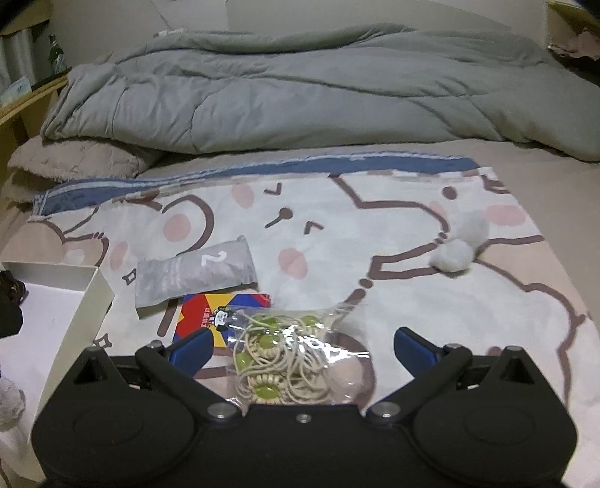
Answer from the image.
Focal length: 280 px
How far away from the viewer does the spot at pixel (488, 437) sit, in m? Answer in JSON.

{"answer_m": 0.040}

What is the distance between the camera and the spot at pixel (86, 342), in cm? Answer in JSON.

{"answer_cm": 23.6}

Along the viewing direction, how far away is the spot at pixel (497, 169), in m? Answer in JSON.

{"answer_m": 0.443}

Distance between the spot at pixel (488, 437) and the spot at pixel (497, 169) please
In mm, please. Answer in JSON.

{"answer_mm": 576}

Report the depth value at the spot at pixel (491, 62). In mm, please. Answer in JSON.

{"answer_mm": 562}

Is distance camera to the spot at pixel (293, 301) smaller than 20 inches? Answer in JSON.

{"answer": true}

